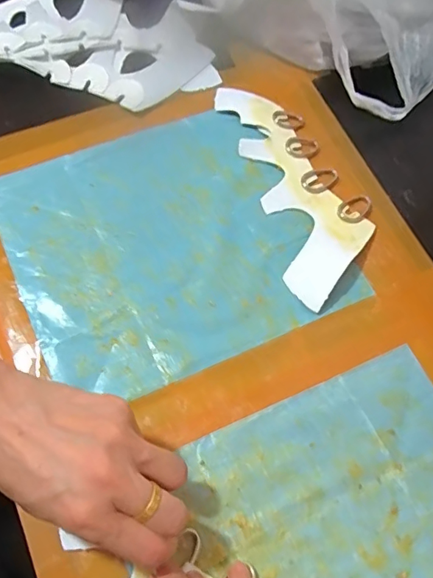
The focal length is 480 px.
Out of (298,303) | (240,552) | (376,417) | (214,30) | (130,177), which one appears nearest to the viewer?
(240,552)

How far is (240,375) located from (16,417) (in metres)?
0.155

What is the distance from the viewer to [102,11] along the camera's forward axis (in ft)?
1.592

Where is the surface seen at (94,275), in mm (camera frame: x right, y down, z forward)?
(-95, -10, 364)

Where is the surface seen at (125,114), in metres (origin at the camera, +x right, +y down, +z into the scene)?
(-0.083, -0.153, 0.439)

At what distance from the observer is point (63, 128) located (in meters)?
0.424

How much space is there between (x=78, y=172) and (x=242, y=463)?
0.270m

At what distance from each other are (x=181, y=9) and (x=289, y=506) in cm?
43.8

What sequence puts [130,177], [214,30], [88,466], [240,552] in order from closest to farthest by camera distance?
[88,466] → [240,552] → [130,177] → [214,30]

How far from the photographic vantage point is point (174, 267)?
0.374 m

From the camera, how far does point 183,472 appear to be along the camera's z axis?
0.845 ft

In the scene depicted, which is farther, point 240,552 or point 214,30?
point 214,30

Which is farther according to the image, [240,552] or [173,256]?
[173,256]

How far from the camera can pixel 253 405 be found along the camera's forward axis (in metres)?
0.326

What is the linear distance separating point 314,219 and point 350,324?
3.57 inches

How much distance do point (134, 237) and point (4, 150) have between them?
140 millimetres

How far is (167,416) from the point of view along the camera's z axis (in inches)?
12.39

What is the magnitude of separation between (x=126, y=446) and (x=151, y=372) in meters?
0.093

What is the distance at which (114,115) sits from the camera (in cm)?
43.8

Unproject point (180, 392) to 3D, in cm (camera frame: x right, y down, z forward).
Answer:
(-2.5, 7.2, 32.1)

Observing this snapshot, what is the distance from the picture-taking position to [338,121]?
18.00 inches

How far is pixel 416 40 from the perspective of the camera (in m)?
0.438

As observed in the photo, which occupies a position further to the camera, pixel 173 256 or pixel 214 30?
pixel 214 30
